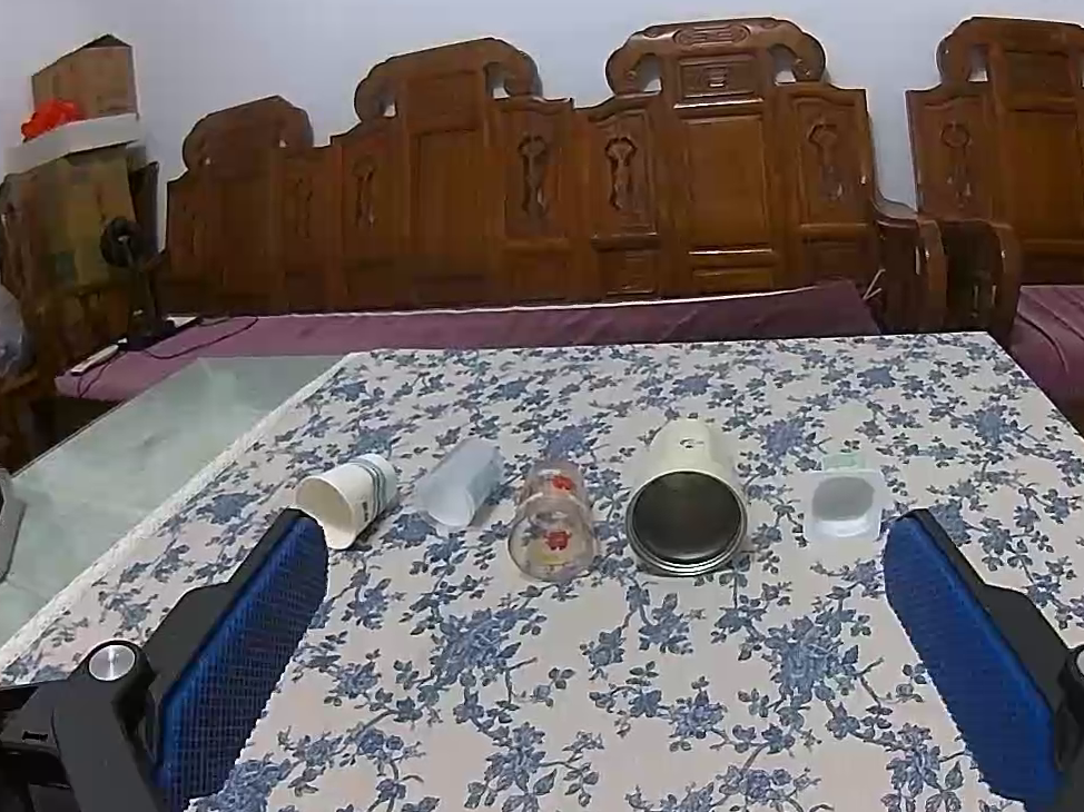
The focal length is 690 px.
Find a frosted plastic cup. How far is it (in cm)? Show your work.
Pixel: (470, 473)
Endpoints: (432, 520), (489, 442)
Size in the image = sqrt((489 - 432)^2 + (520 - 442)^2) = 97 px
True size: about 9.1 cm
Depth = focal length * true size / size in the image = 690 * 9.1 / 97 = 64.7 cm
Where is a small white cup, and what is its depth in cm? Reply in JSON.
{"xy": [352, 493], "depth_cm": 56.1}
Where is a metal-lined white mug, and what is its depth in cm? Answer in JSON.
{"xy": [686, 498], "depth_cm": 51.2}
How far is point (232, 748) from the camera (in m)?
0.07
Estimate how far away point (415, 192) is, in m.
1.74
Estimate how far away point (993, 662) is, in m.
0.07
